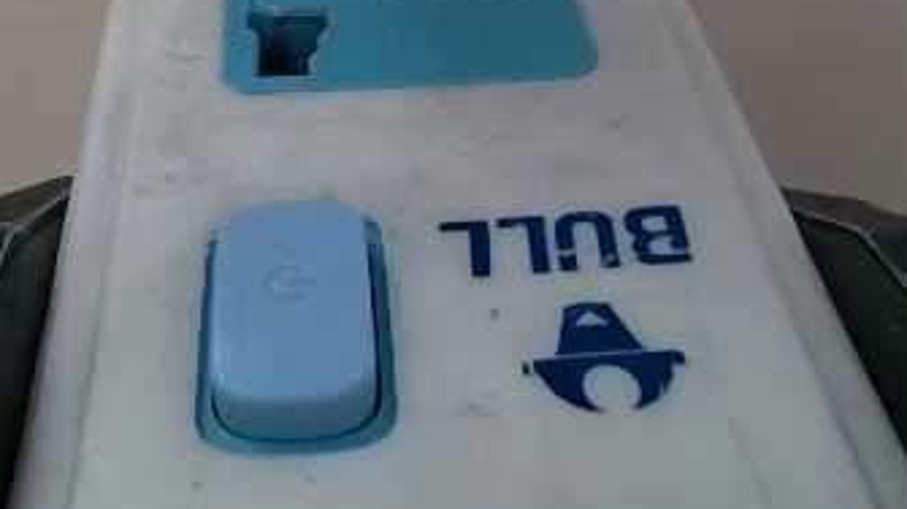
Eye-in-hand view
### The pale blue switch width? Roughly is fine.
Best guess: 1 centimetre.

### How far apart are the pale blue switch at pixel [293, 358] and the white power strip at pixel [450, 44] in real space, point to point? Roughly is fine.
approx 4 centimetres

